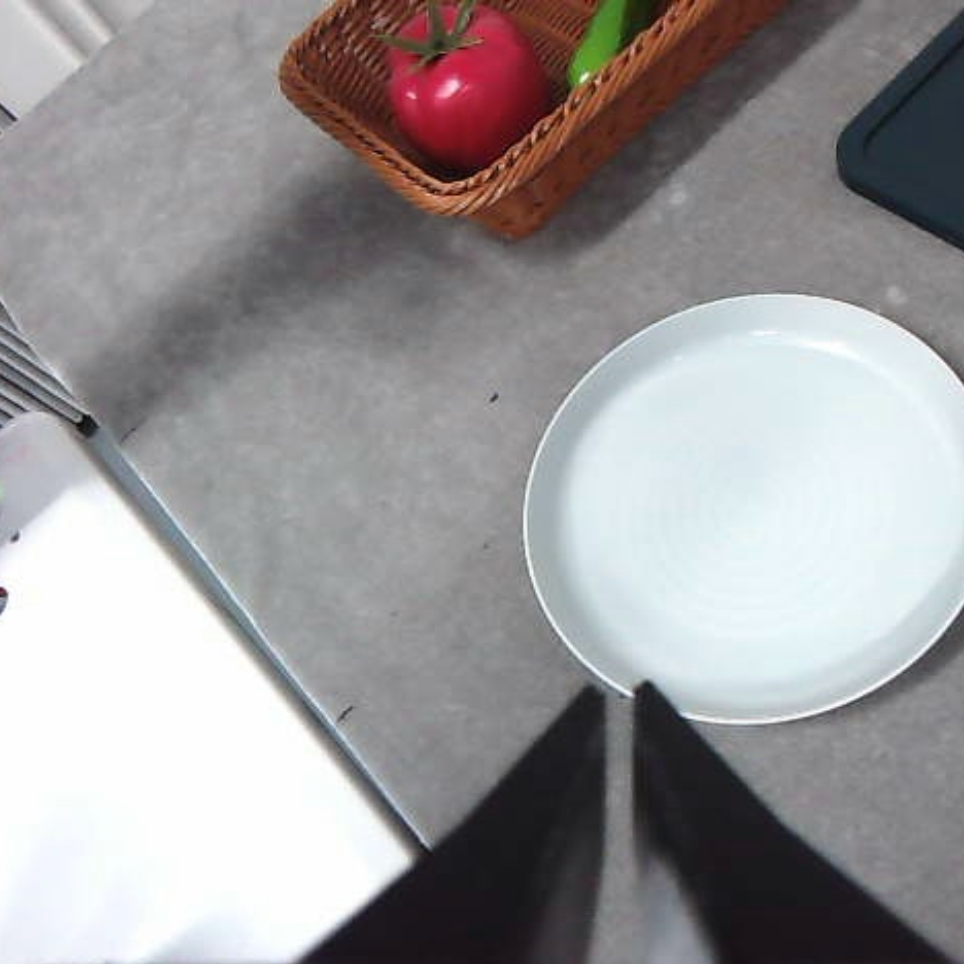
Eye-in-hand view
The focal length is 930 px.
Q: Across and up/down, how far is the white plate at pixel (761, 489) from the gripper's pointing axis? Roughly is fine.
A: 6 centimetres to the right; 6 centimetres down
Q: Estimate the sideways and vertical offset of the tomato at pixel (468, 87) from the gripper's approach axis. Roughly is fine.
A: 7 centimetres to the left; 9 centimetres up
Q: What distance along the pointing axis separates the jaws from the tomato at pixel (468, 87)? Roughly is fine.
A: 38 centimetres
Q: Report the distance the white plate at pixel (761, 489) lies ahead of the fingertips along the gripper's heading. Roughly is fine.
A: 25 centimetres
